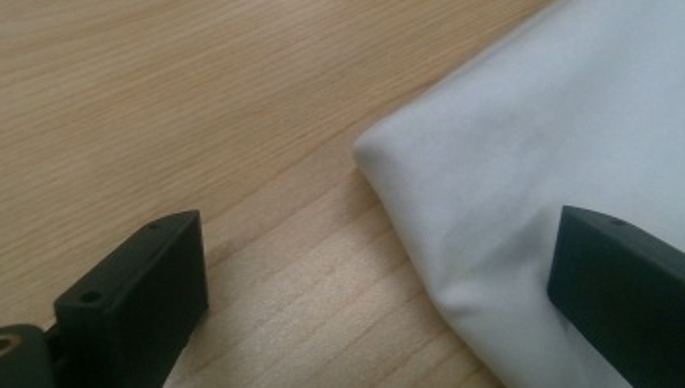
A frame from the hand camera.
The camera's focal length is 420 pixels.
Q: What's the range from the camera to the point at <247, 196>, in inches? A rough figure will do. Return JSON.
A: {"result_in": 4}
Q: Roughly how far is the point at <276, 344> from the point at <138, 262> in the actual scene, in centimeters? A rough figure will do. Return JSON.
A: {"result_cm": 4}
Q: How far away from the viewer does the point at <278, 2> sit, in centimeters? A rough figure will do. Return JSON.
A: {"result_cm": 15}
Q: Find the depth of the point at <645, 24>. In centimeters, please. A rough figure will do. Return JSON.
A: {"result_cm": 14}
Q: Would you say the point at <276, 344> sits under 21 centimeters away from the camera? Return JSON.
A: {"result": true}
